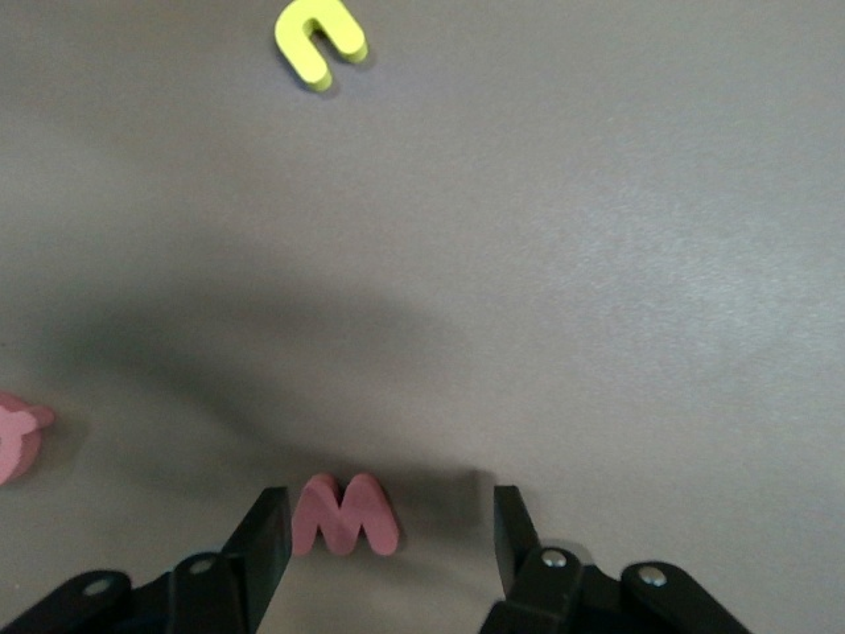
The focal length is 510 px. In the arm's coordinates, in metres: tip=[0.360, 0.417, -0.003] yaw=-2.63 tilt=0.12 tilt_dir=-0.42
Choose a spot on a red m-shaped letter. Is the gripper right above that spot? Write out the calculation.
Red m-shaped letter: at (343, 515)
Going straight down, the gripper lands at: (393, 500)
Gap right in the picture ≈ -0.016 m
Gap up in the picture ≈ -0.004 m
Picture right, in the arm's axes = (cos(yaw), sin(yaw)) = (cos(-2.63), sin(-2.63)) = (-0.872, -0.490)
Picture up, in the arm's axes = (-sin(yaw), cos(yaw)) = (0.490, -0.872)
Move = gap right * picture right + gap up * picture up = -0.016 * (-0.872, -0.490) + (-0.004) * (0.490, -0.872) = (0.012, 0.011) m
Goal = tip + move = (0.360, 0.417) + (0.012, 0.011) = (0.372, 0.428) m
Length of the move = sqrt(0.012^2 + 0.011^2) = 0.016 m
Lined up (within 0.02 m)? 0.016 < 0.02, so yes
